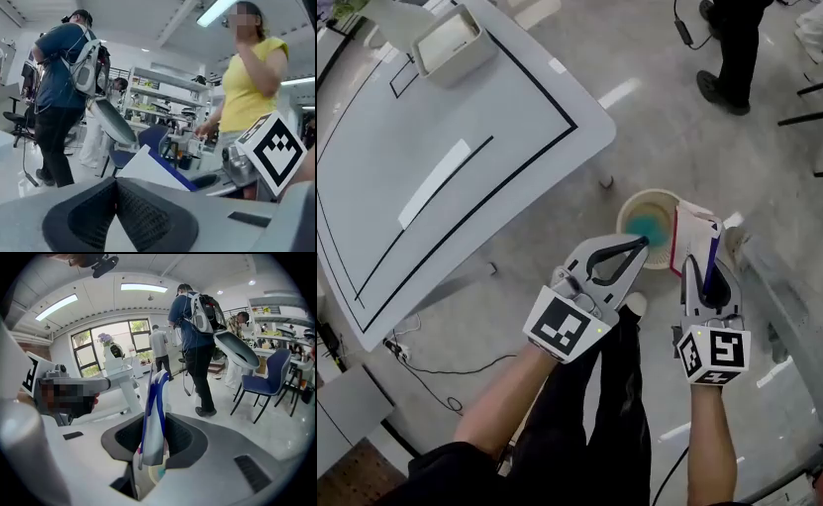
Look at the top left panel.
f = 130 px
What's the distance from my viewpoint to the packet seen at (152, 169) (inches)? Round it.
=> 7 inches
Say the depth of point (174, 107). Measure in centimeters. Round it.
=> 422 centimeters
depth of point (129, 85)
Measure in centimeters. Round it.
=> 237 centimeters
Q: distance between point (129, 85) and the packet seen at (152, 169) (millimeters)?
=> 2400 millimeters
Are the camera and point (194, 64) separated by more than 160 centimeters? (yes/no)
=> yes
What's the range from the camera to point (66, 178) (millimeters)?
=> 730 millimeters
